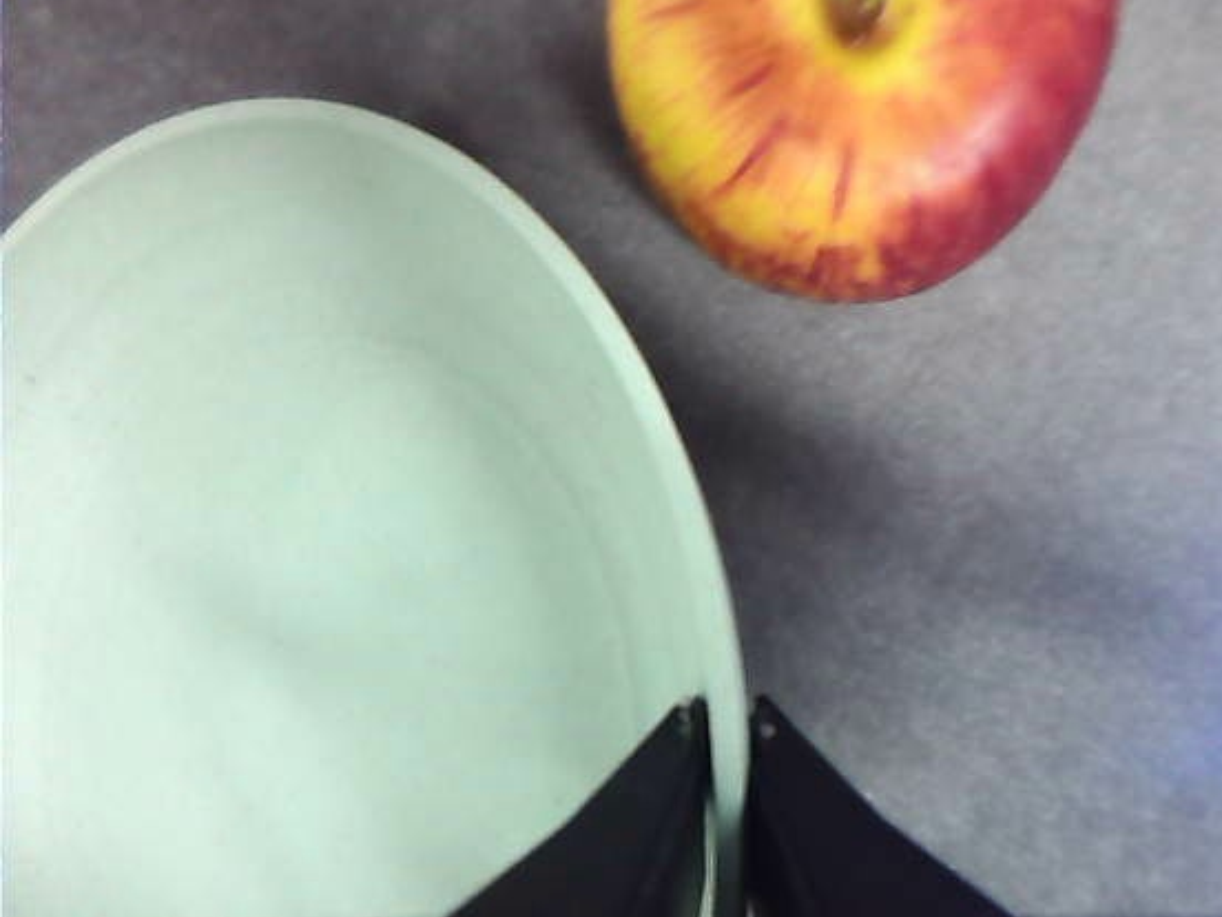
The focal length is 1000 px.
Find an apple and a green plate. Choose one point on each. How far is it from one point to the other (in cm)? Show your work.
Apple: at (866, 131), depth ≈ 13.8 cm
Green plate: at (335, 594), depth ≈ 19.2 cm
Offset across the image ≈ 11.5 cm
Depth offset = 19.2 − 13.8 = 5.4 cm
Total distance = √(offset across the image² + depth offset²) = √(11.5² + 5.4²) = 12.7 cm
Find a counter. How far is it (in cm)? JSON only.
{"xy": [1110, 552], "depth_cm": 18.3}
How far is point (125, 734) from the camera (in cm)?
20.4
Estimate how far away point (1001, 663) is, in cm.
18.5
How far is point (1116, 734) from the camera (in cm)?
18.3
